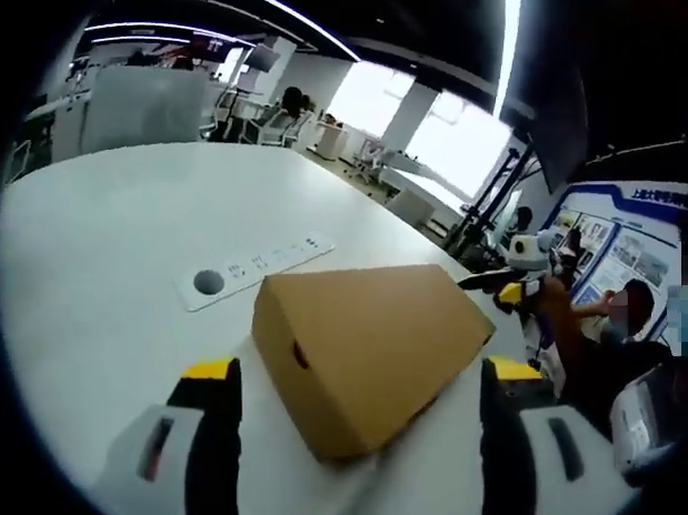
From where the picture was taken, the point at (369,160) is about 167.2 inches away.
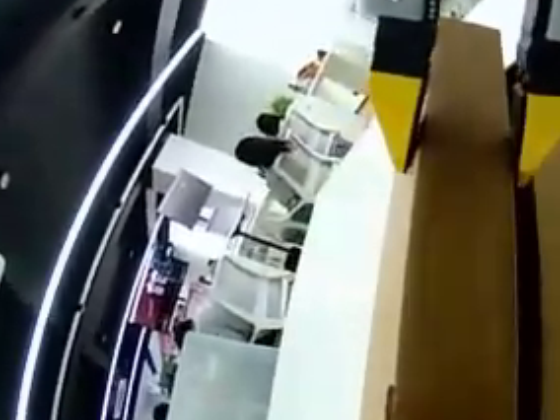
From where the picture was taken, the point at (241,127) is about 253.2 inches away.
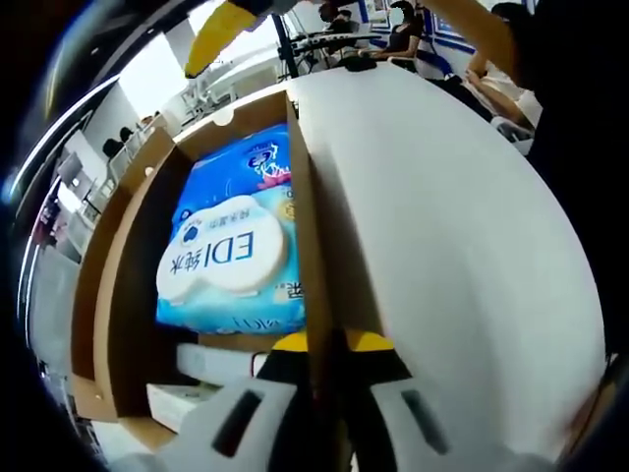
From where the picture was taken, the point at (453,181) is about 7.2 inches away.
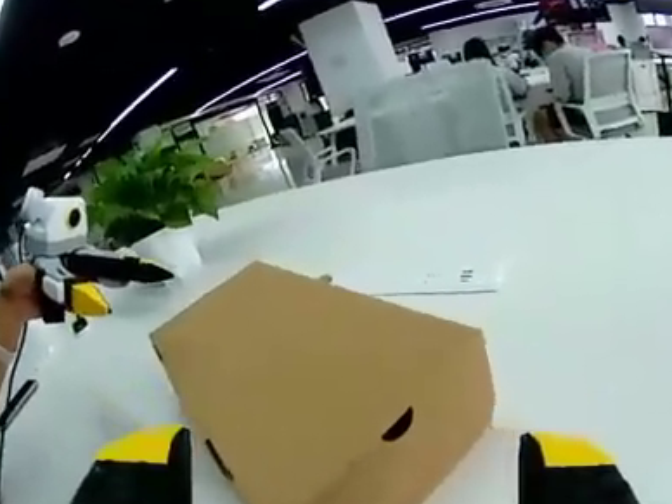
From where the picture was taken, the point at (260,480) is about 5.8 inches away.
